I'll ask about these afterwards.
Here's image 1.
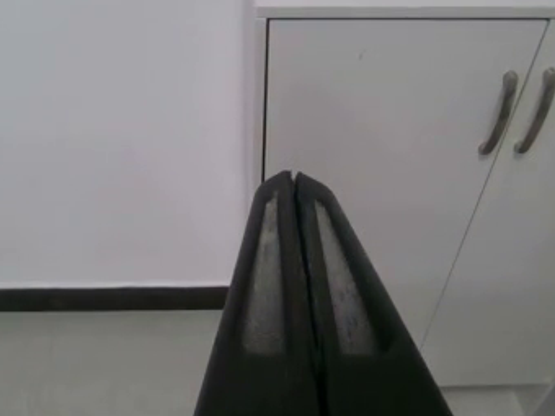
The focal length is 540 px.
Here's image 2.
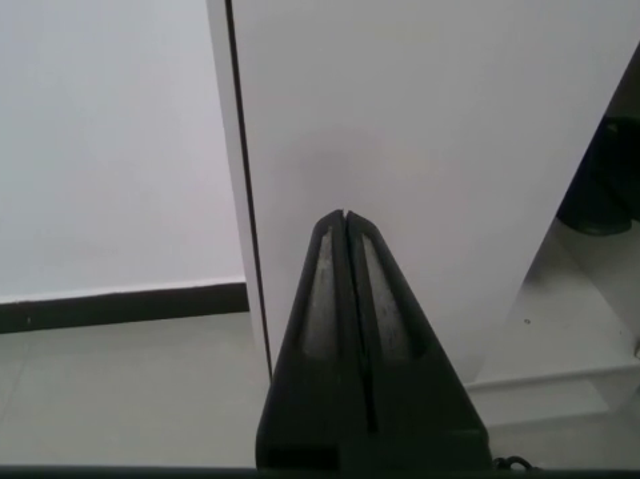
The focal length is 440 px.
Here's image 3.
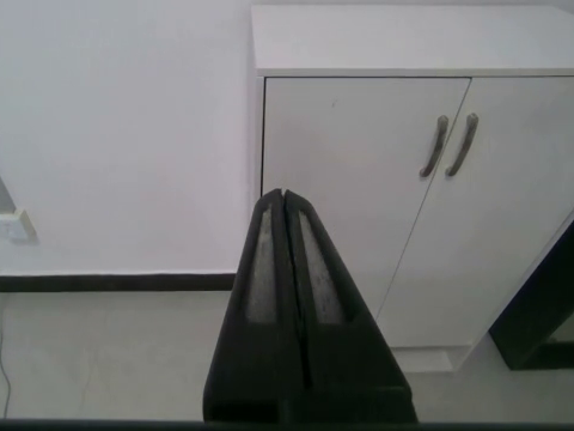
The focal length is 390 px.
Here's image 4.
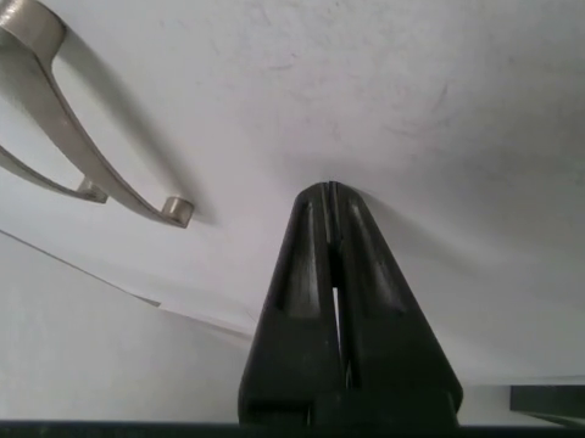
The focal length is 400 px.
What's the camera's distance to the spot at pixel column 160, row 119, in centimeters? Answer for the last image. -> 15.2 cm
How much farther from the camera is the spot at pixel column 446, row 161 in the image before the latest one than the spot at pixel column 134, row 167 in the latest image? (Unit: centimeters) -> 33.1 cm
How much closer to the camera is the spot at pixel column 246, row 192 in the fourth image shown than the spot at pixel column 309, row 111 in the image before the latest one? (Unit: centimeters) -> 26.4 cm
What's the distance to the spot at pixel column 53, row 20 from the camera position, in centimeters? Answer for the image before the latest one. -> 59.1 cm
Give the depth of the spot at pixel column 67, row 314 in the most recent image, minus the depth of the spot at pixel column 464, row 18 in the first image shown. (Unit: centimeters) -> 34.3 cm
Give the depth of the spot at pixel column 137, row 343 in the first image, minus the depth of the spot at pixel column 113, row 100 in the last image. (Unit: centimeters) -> 86.4 cm
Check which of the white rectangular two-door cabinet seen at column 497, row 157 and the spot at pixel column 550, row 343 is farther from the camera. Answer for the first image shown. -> the spot at pixel column 550, row 343
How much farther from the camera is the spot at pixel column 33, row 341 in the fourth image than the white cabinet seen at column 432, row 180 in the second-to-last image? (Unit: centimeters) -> 21.6 cm
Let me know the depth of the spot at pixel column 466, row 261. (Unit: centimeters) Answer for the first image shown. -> 65.0 cm
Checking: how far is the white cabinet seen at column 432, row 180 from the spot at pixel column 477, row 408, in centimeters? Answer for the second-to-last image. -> 66.7 cm
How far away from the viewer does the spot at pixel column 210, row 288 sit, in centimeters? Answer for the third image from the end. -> 68.4 cm
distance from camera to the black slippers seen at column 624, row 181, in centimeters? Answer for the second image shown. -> 43.7 cm
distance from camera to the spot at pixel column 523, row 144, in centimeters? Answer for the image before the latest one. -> 52.6 cm
